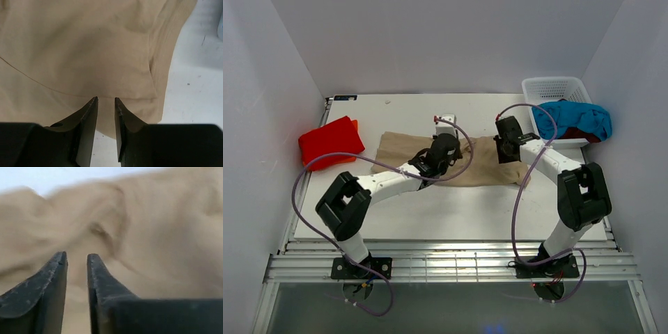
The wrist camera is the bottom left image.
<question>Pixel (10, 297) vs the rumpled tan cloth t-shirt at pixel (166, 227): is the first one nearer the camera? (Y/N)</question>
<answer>Y</answer>
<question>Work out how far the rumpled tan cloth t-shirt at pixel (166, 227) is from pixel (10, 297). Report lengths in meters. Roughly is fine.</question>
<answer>Approximately 0.29 m</answer>
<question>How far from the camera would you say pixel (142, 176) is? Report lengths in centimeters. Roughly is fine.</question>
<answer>Approximately 36 cm</answer>
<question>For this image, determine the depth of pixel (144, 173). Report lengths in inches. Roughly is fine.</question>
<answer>Approximately 14 in</answer>
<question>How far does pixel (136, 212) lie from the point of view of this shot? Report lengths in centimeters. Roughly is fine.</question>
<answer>Approximately 34 cm</answer>
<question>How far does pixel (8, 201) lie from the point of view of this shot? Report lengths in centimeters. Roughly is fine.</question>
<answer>Approximately 29 cm</answer>
